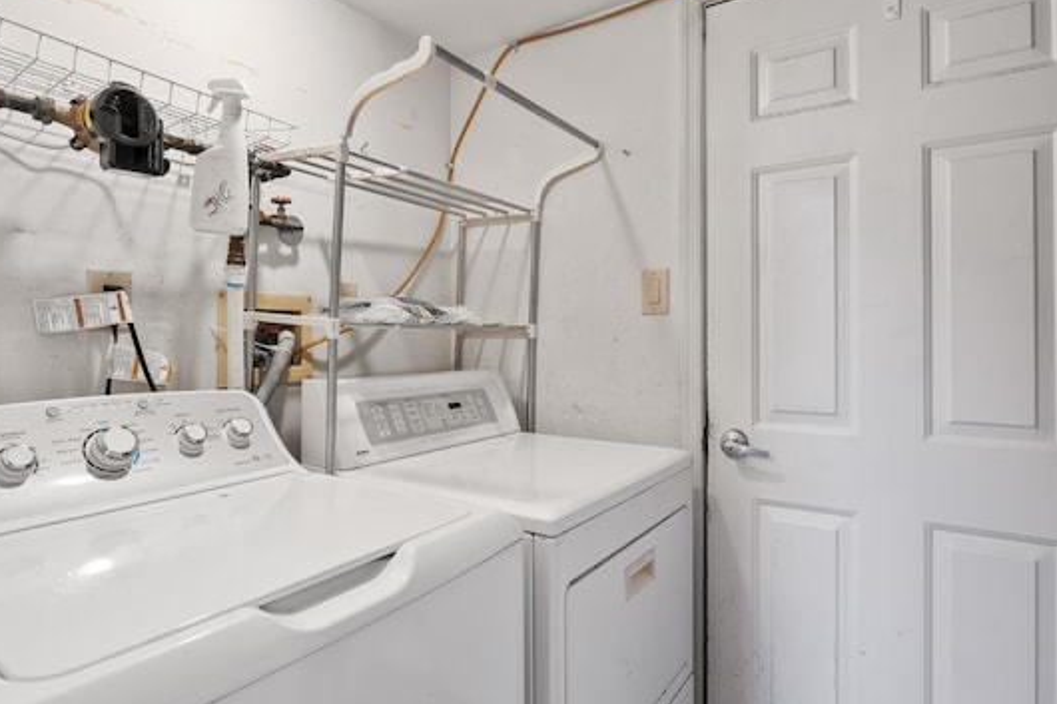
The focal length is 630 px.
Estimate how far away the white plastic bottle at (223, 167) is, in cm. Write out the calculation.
Endpoints: (219, 78), (219, 235)
Actual size ~ 30.8 cm
Size in pixels = 235 - 78 = 157 px
Depth = focal length * actual size / size in pixels = 630 * 30.8 / 157 = 123.6 cm
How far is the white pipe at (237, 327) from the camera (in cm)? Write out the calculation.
Endpoints: (236, 265), (236, 387)
Actual size ~ 28.9 cm
Size in pixels = 387 - 265 = 122 px
Depth = focal length * actual size / size in pixels = 630 * 28.9 / 122 = 149.2 cm
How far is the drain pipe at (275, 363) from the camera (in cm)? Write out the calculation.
Endpoints: (291, 330), (262, 405)
Actual size ~ 19.5 cm
Size in pixels = sqrt((291 - 262)**2 + (405 - 330)**2) = 80 px
Depth = focal length * actual size / size in pixels = 630 * 19.5 / 80 = 153.6 cm
